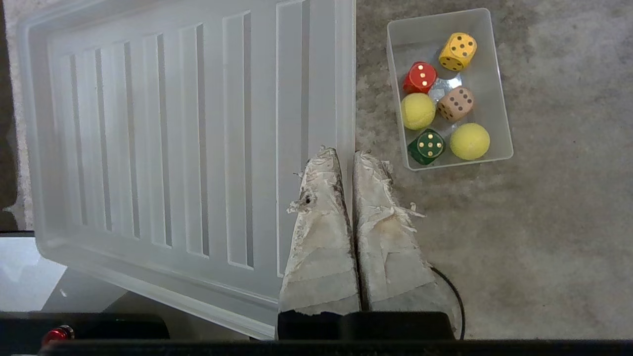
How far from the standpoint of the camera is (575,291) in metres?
0.596

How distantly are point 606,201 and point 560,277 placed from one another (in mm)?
169

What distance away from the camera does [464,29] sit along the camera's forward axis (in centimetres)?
58.2

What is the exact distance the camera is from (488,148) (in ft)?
1.857

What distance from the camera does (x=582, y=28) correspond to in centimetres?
61.6

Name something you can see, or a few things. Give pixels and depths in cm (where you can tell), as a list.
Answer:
- red die (420,77): 57.2 cm
- flat ribbed clear lid (173,138)
- yellow die (457,52): 57.0 cm
- dark green die (427,146): 56.6 cm
- clear box (497,93)
- brown die (455,104): 56.9 cm

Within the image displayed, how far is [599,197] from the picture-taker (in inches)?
23.71

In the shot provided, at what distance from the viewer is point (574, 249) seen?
599 mm

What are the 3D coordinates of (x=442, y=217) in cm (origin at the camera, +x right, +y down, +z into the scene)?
(23.9, 6.9, 61.3)

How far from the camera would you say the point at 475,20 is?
559 millimetres

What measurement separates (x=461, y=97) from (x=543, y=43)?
8.88 inches

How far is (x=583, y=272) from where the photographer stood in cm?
59.7

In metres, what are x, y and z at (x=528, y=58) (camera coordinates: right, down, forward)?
(0.411, -0.240, 0.617)

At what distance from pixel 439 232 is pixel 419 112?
231 mm

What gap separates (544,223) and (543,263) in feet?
0.248
